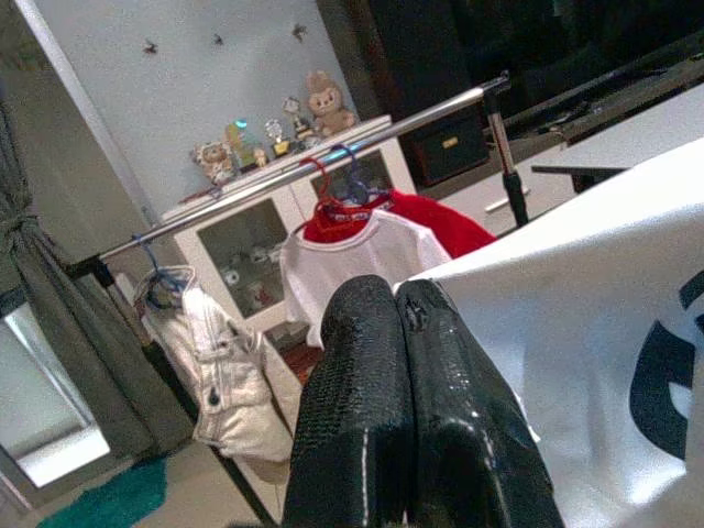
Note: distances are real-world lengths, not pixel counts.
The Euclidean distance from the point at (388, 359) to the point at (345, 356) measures 0.6 centimetres.
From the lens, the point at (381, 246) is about 70.3 centimetres away.
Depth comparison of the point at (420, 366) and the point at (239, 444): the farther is the point at (239, 444).
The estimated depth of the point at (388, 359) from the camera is 6.6 centimetres.
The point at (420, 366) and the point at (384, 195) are 65.3 centimetres apart.
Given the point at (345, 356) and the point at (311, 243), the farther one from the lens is the point at (311, 243).
